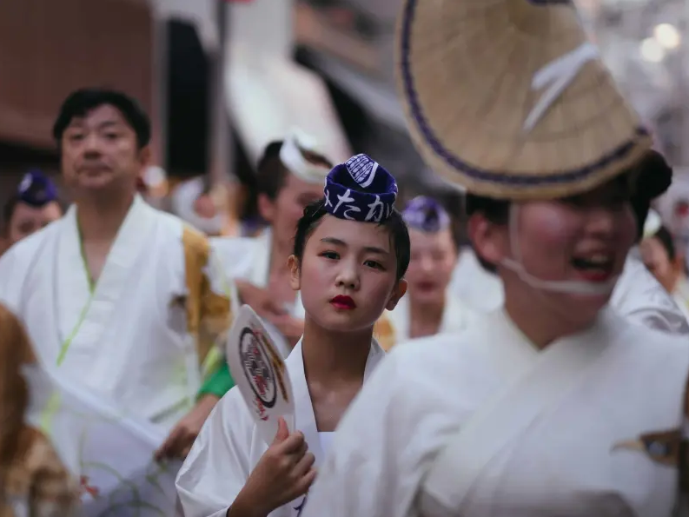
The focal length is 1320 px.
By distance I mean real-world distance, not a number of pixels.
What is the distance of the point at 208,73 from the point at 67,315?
12.4 meters

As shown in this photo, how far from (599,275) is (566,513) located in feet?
1.40

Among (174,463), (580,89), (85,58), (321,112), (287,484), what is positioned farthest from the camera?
(321,112)

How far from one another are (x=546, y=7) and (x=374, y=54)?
24.0 meters

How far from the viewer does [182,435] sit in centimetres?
422

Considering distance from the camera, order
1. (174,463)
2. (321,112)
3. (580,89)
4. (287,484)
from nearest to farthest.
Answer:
1. (580,89)
2. (287,484)
3. (174,463)
4. (321,112)

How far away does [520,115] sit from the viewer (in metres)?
2.40

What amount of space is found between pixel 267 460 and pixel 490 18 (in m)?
1.07

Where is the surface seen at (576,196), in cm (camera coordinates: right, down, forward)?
(42, -11, 239)

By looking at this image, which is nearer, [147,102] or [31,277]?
[31,277]

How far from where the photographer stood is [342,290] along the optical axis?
3094 millimetres

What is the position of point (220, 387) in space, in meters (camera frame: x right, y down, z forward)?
(-0.41, 0.43, 4.38)

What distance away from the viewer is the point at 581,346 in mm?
2425

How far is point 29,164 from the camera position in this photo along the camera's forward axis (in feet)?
45.6

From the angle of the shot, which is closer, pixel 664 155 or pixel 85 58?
pixel 664 155

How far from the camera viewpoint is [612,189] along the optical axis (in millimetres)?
2411

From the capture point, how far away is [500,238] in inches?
98.3

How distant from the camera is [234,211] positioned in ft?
35.3

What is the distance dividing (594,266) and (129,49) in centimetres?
1246

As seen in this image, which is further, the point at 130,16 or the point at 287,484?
the point at 130,16

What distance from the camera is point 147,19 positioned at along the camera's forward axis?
14.7 meters

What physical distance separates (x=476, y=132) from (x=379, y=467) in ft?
2.10

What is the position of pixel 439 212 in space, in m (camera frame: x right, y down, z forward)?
(0.43, -0.21, 6.07)
